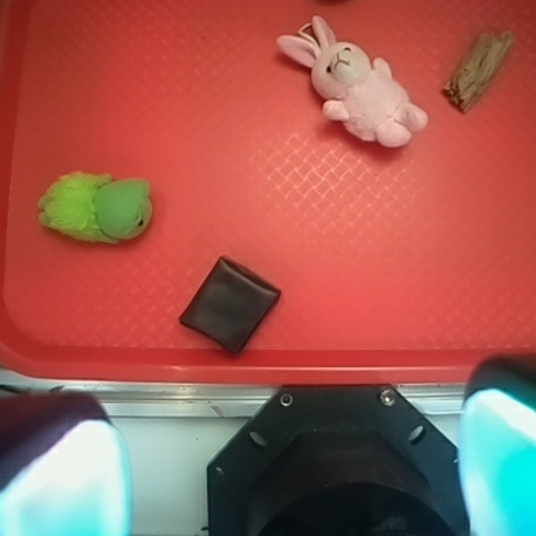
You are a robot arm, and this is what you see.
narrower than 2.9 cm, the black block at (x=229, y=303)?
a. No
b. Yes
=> a
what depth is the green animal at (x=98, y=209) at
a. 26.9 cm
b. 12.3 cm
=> a
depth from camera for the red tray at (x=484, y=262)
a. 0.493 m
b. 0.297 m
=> b
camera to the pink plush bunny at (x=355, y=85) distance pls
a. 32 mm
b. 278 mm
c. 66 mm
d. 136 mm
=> b
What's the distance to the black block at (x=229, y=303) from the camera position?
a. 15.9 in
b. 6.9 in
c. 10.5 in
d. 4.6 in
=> c
